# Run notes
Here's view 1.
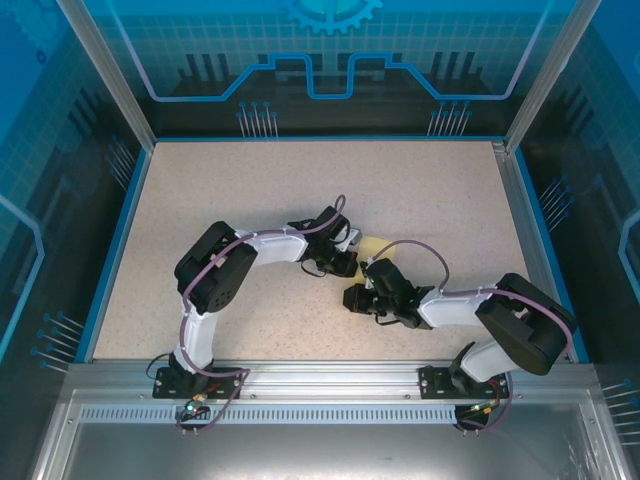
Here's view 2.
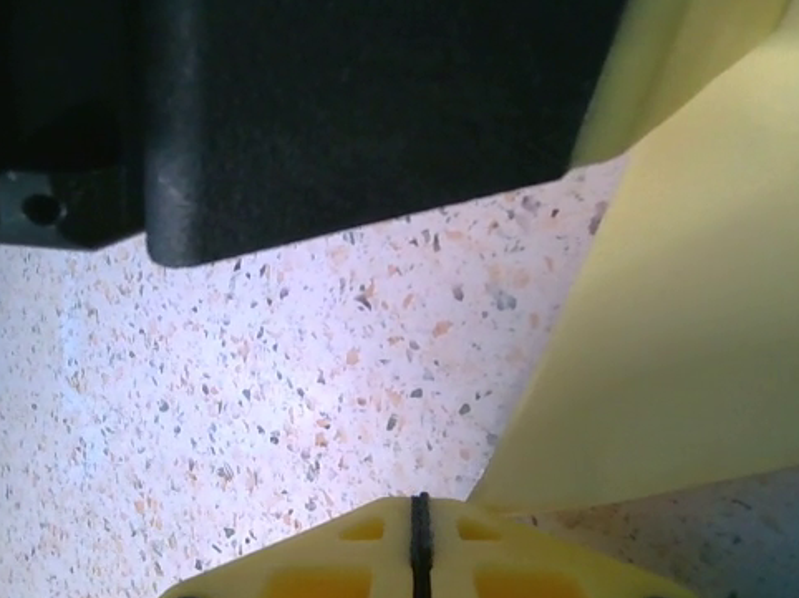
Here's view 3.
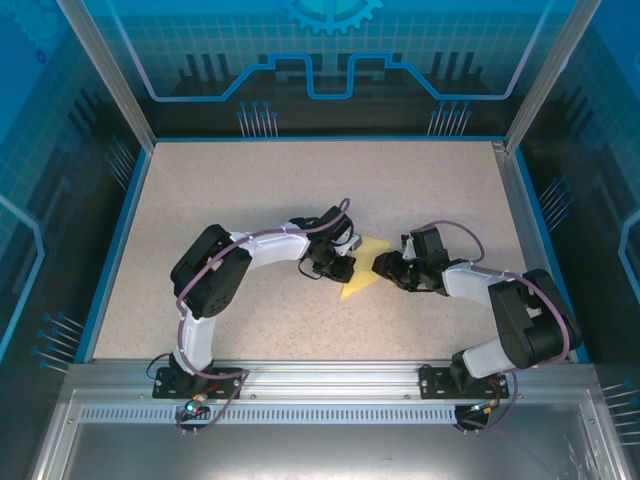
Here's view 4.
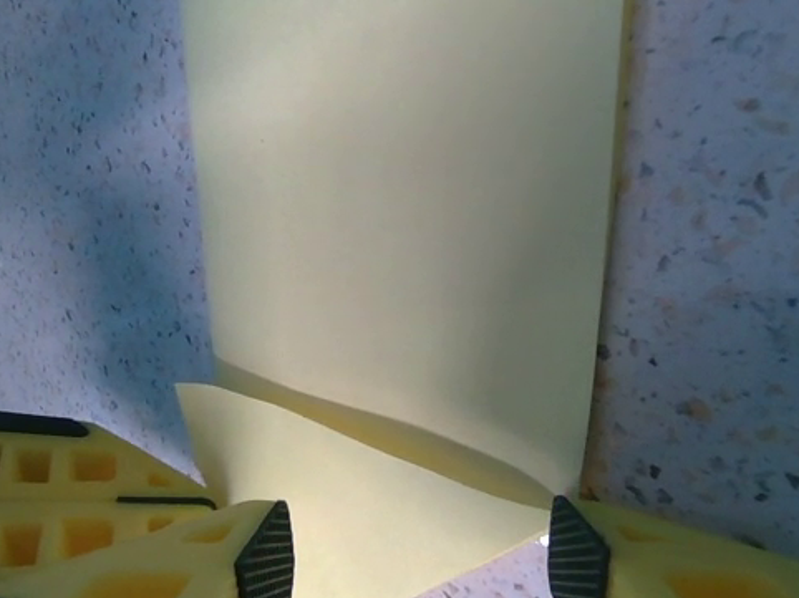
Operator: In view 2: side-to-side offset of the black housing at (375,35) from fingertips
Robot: left by 4 mm
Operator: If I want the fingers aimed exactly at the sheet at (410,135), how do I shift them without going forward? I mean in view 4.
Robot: left by 2 mm; up by 48 mm
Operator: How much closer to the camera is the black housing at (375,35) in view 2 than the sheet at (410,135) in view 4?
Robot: 62 mm
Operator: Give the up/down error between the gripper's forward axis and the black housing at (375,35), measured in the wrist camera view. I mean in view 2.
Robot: up by 68 mm
